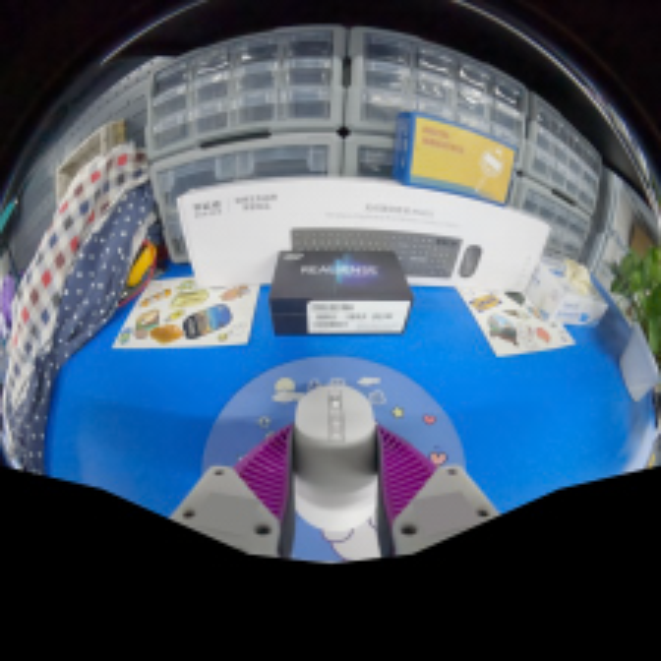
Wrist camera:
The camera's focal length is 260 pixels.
Please report the distance between the lens and the surface at (509, 213).
roughly 10.1in
The surface at (128, 243) is less than 5in from camera, true?
no
6in — is the surface at (175, 305) closer than that to the camera?
no
In this picture, how far from the camera is the surface at (131, 402)?
roughly 8.0in
Estimate the distance from the camera to the surface at (426, 196).
roughly 10.0in
Let me know the depth of the surface at (455, 143).
roughly 8.0in
What's the depth to the surface at (240, 408)?
roughly 8.3in
